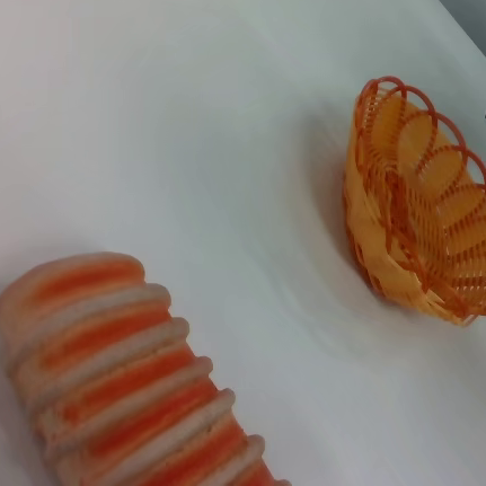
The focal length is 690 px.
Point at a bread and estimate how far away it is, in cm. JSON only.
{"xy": [121, 400], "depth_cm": 23.9}
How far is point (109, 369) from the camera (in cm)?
24.3
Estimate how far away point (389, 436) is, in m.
0.36
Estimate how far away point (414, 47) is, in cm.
66.5
